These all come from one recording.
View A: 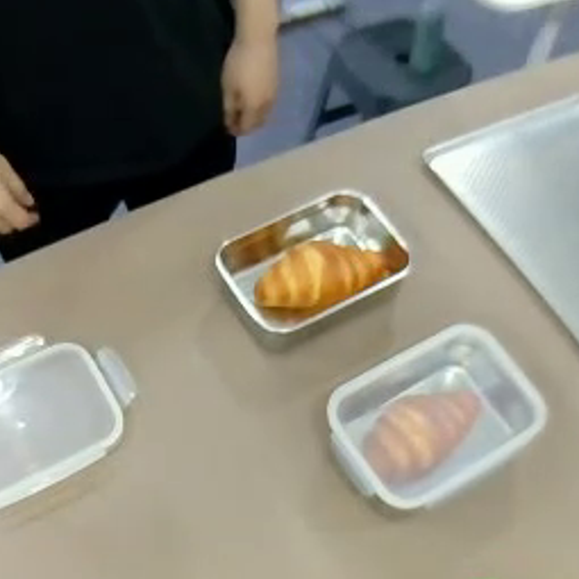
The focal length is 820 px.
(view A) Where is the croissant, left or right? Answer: right
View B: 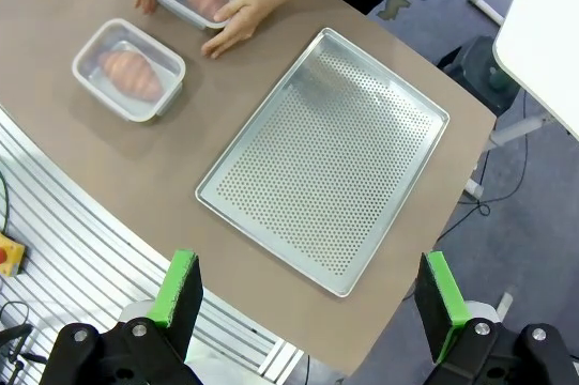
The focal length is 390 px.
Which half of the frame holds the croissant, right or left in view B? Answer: left
